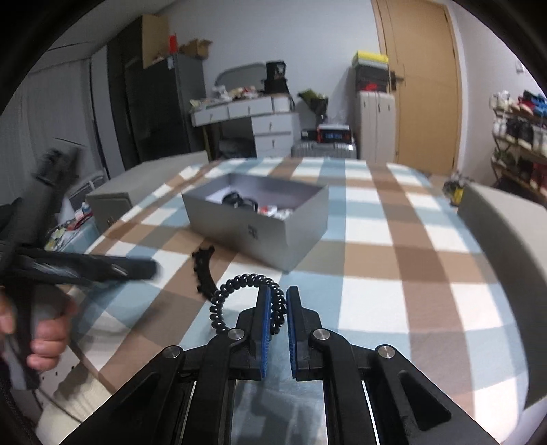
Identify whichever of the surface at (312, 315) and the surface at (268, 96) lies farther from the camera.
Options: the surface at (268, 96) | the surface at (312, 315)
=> the surface at (268, 96)
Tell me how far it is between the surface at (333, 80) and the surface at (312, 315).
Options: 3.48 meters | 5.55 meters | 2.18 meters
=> 2.18 meters
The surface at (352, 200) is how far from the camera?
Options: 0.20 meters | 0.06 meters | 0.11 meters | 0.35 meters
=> 0.35 meters
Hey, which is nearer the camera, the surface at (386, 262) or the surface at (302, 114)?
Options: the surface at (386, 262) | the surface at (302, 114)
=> the surface at (386, 262)
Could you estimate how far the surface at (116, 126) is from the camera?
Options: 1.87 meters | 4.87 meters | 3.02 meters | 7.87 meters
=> 1.87 meters
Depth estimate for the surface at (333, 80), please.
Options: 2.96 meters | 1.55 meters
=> 1.55 meters
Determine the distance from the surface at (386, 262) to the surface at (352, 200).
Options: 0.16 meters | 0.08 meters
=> 0.16 meters
